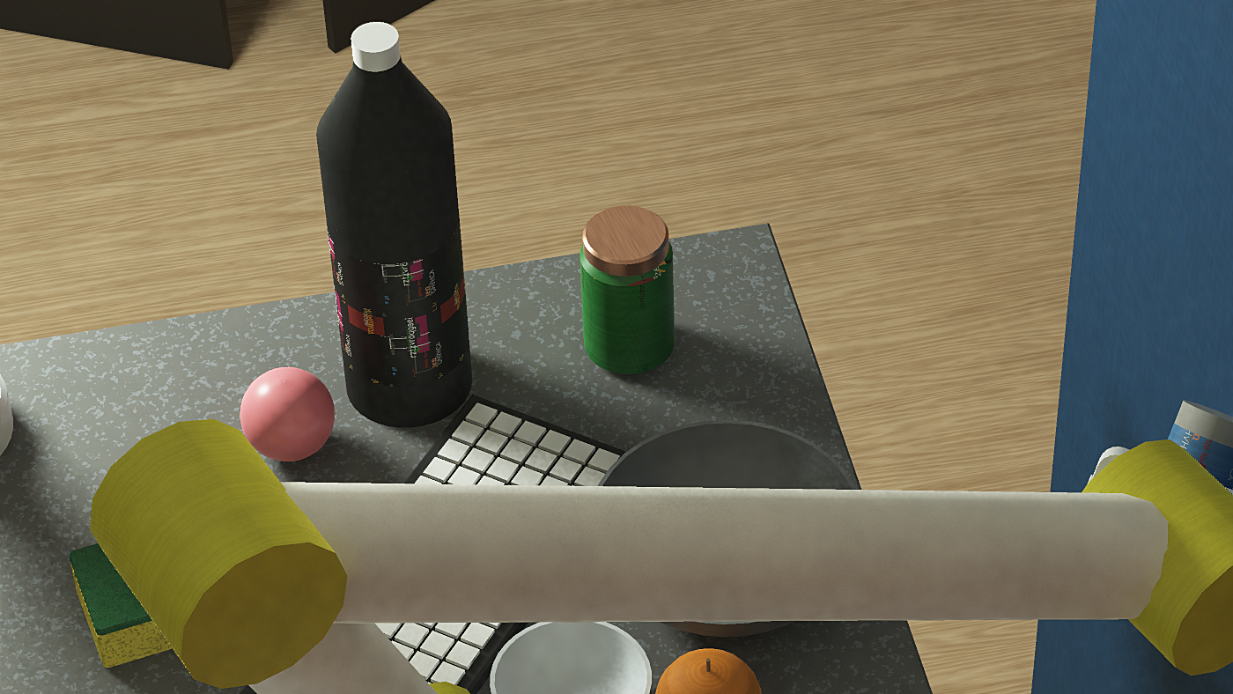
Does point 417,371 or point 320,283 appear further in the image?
point 320,283

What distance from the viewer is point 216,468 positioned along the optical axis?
63.35 inches

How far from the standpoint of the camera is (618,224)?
2.30 m

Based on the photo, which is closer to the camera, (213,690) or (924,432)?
(213,690)

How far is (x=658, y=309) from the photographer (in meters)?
2.31

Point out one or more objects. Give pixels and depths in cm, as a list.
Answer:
- bottle [395,239]: 220.1 cm

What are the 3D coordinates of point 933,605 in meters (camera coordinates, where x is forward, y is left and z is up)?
(1.768, -0.166, -0.135)

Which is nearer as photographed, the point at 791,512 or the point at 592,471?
the point at 791,512

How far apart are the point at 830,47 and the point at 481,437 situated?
5.345ft

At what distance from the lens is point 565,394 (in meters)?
2.34

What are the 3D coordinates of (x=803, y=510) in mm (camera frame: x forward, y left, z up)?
(1735, -96, -84)

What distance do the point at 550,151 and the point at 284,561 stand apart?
2171 millimetres

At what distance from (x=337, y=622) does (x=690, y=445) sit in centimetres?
63.4

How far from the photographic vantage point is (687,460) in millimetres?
2256

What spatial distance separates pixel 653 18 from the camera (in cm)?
388.7

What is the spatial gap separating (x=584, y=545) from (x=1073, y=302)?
0.99 meters

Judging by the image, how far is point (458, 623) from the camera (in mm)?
2177

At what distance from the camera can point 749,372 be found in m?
2.35
